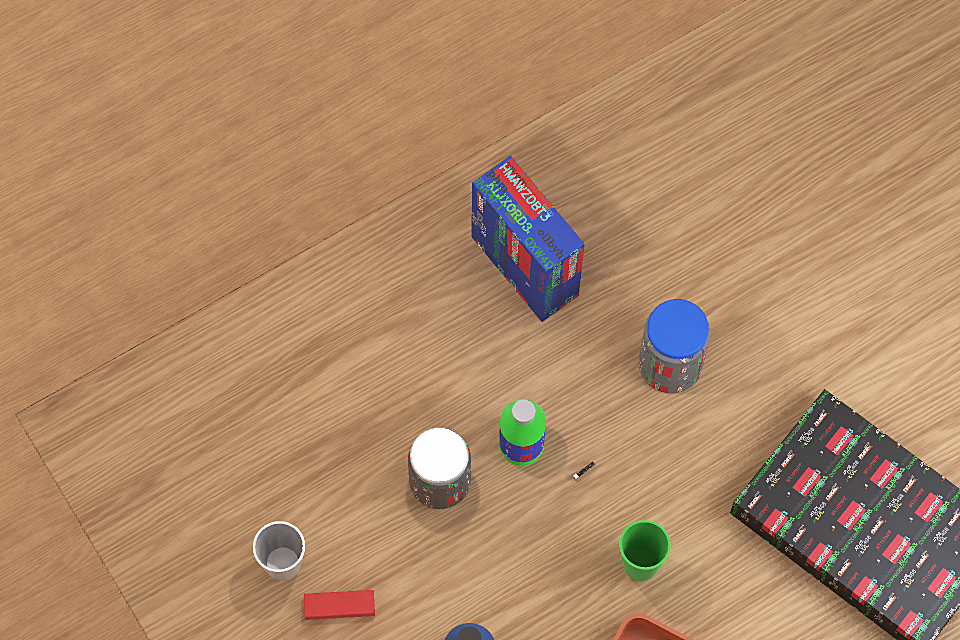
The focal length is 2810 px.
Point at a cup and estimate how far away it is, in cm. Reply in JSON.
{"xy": [644, 549], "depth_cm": 371.1}
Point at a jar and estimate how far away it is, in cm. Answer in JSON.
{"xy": [674, 346], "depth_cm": 365.3}
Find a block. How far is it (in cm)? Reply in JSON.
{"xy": [339, 604], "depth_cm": 367.1}
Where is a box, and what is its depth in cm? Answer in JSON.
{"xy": [526, 238], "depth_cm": 365.4}
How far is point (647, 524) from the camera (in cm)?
363.3
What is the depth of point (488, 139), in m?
4.871
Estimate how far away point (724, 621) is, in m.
3.683
